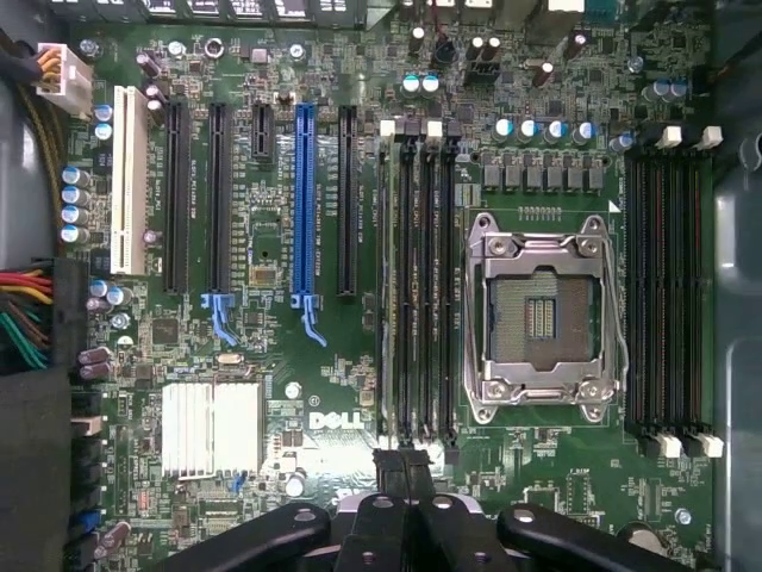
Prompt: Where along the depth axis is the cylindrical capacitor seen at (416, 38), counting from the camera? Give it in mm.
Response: 221

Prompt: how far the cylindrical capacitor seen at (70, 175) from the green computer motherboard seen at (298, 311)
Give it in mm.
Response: 123

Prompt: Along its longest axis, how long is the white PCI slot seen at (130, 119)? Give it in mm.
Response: 85

